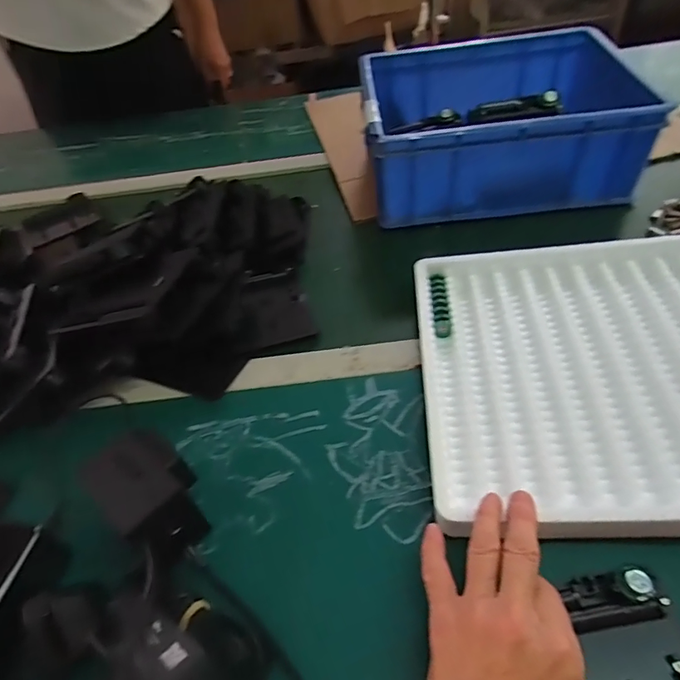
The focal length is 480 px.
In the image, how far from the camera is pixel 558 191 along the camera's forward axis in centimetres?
59.5

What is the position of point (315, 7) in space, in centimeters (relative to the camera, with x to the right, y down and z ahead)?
(-8.8, -119.3, 170.6)

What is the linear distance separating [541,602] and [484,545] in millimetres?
40

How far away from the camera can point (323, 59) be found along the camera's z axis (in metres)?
1.85

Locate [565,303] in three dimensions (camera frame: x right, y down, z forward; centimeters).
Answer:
(22.0, -3.6, 46.4)

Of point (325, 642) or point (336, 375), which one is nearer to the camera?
point (325, 642)

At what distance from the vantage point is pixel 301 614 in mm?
313

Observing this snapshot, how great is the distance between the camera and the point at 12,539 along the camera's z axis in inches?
13.12

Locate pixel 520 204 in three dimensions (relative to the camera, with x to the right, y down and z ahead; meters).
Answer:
(0.232, -0.174, 0.610)

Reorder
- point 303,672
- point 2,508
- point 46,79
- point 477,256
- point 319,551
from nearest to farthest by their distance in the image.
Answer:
point 303,672 → point 319,551 → point 2,508 → point 477,256 → point 46,79

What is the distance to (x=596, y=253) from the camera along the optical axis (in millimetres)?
486

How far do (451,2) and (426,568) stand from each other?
2532 mm

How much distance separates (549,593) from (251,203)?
53.2cm

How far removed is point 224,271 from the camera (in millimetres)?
509

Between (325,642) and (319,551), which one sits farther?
(319,551)

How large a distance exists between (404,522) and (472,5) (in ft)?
7.78

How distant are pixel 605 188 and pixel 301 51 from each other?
5.392ft

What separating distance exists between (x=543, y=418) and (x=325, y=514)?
0.622ft

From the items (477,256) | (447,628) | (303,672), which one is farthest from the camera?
(477,256)

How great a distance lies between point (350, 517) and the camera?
0.37 meters

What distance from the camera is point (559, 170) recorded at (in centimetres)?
57.6

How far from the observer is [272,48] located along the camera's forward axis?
187.3cm

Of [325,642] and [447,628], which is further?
[325,642]
